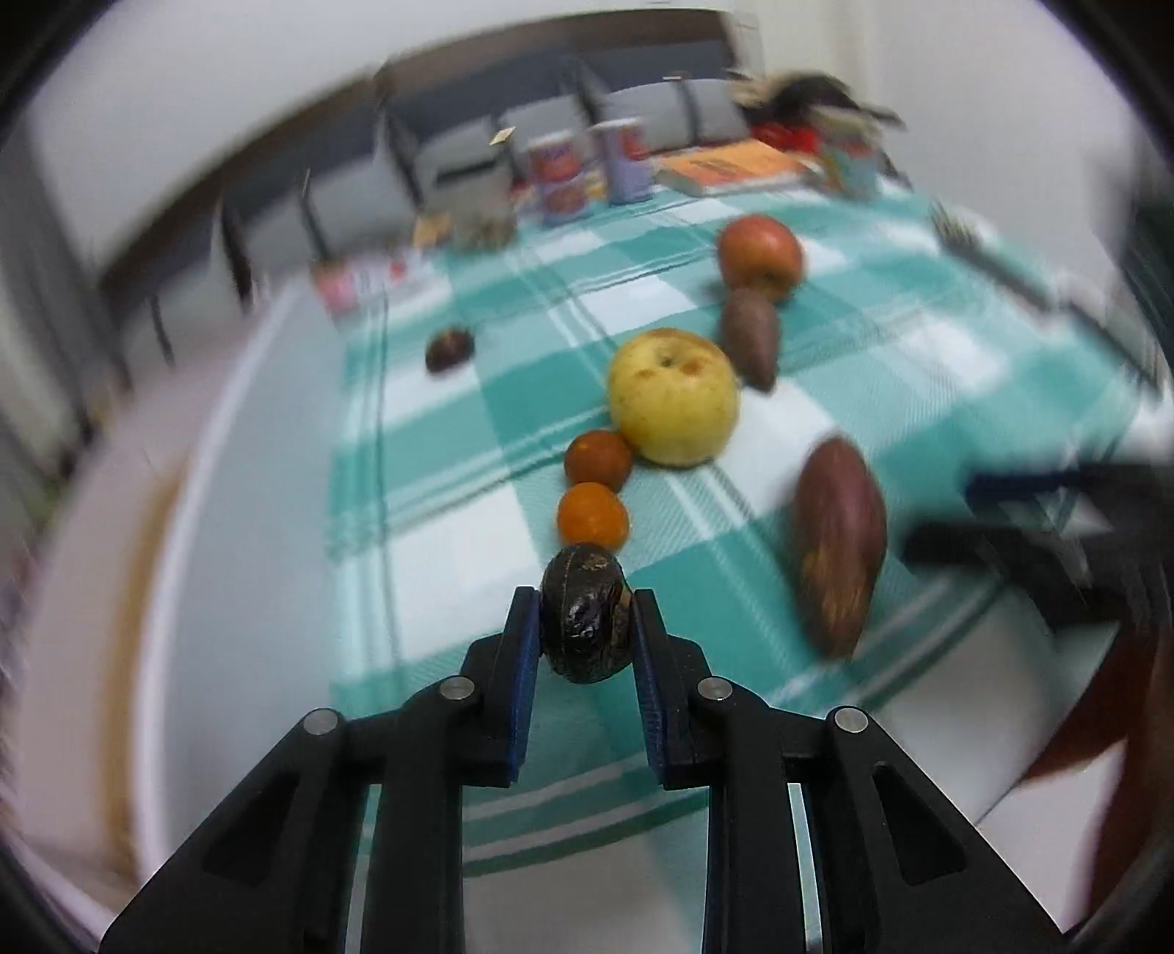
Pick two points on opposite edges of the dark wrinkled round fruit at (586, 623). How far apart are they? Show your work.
Physical size ≈ 4.0 cm
Opposite edges: (586, 544), (586, 684)
Apparent size = 684 - 544 = 140 px
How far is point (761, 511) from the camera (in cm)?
19.2
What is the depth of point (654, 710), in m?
0.07
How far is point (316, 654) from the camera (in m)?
0.18
